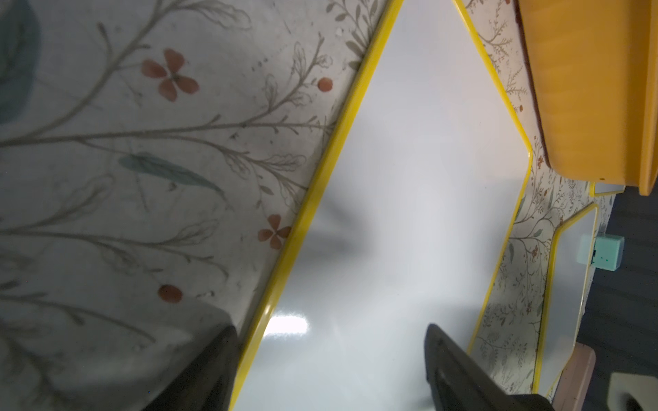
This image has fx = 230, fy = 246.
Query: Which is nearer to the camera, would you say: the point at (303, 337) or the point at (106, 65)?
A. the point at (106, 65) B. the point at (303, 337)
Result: A
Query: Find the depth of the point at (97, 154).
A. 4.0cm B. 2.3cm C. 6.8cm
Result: C
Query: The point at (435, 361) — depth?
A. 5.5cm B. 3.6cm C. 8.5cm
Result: C
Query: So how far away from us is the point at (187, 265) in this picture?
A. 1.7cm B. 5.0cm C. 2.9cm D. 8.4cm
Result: D
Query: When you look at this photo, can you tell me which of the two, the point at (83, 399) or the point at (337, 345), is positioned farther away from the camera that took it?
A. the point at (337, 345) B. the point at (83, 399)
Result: A
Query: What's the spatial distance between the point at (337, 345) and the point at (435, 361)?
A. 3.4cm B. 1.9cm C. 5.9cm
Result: C
